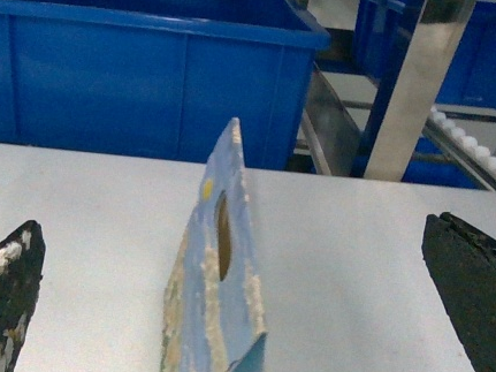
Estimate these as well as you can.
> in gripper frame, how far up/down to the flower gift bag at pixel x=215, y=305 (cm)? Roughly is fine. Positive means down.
9
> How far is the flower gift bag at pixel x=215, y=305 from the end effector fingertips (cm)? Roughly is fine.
10
